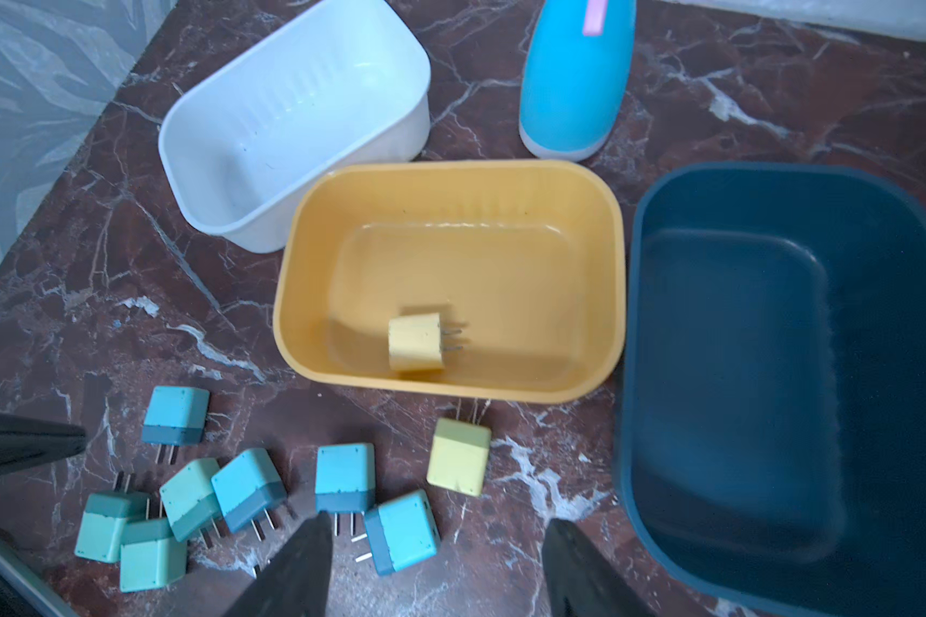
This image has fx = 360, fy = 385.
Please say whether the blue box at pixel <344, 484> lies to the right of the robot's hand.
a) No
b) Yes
a
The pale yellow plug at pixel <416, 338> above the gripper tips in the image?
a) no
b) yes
b
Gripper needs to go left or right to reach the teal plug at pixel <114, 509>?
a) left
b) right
a
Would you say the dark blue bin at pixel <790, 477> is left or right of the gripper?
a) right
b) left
a
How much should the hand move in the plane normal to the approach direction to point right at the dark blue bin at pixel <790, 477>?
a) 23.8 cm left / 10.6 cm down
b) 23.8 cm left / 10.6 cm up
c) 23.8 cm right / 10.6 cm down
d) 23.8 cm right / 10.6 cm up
c
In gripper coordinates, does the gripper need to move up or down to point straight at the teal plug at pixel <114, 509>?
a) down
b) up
a
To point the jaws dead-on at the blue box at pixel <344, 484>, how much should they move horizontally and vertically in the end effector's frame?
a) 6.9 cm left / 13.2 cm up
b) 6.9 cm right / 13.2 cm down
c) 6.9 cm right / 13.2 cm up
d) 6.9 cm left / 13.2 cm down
d
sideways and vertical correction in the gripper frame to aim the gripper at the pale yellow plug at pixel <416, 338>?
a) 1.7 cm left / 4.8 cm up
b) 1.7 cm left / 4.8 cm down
b
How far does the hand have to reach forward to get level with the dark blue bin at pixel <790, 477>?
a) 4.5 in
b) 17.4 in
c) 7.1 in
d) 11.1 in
a
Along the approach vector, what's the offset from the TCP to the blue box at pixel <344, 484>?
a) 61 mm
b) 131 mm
b
